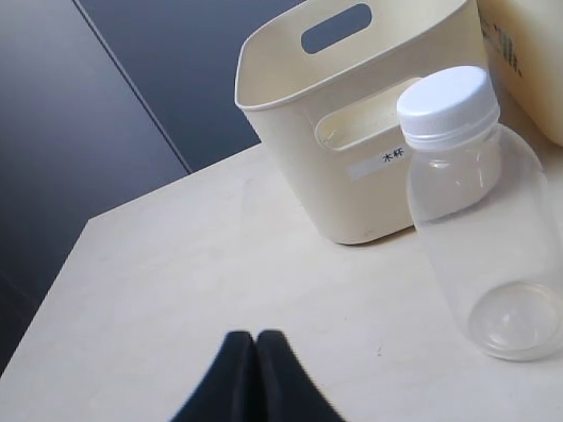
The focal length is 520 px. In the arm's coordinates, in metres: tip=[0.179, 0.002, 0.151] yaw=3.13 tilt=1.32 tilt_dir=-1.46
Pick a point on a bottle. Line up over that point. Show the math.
Bottle: pixel (484, 223)
Spot straight below the gripper: below the picture
Error right in the picture ≈ 0.078 m
Error up in the picture ≈ 0.131 m
Picture right, in the arm's axes = (cos(yaw), sin(yaw)) = (cos(3.13), sin(3.13)) = (-1.000, 0.012)
Picture up, in the arm's axes = (-sin(yaw), cos(yaw)) = (-0.012, -1.000)
Move = error right · picture right + error up · picture up = 0.078 · (-1.000, 0.012) + 0.131 · (-0.012, -1.000) = (-0.080, -0.130) m
Goal = tip + move = (0.179, 0.002) + (-0.080, -0.130) = (0.099, -0.128) m
Distance to move = √((-0.080)² + (-0.130)²) = 0.153 m
Lined up before the move (within 0.02 m)? 0.153 ≥ 0.02, so no
